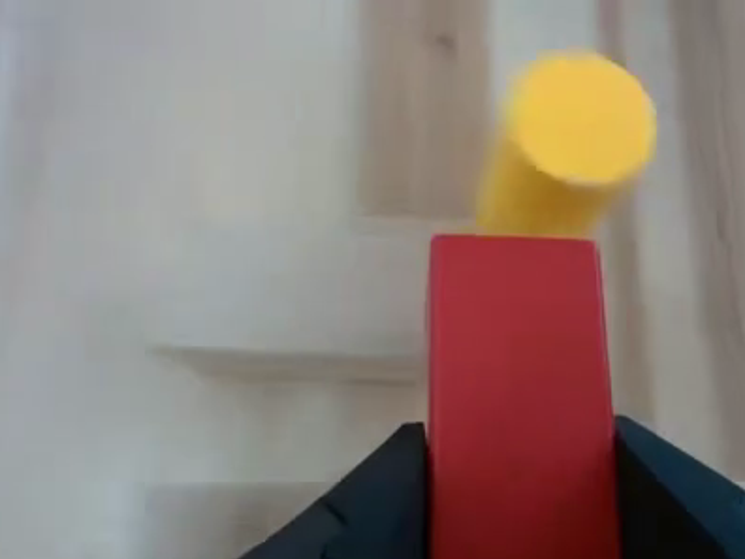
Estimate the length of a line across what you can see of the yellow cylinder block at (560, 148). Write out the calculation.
Actual size ≈ 2.8 cm
Edge pixels: (501, 132), (641, 172)
Size in the image = sqrt((641 - 501)^2 + (172 - 132)^2) = 146 px
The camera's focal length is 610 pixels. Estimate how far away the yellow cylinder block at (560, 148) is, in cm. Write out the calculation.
Depth = focal length * actual size / size in the image = 610 * 2.8 / 146 = 11.7 cm
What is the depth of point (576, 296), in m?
0.10
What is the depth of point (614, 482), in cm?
9.1
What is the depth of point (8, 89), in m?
0.17
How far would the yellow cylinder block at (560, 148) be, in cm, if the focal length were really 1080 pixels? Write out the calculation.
Depth = focal length * actual size / size in the image = 1080 * 2.8 / 146 = 20.7 cm
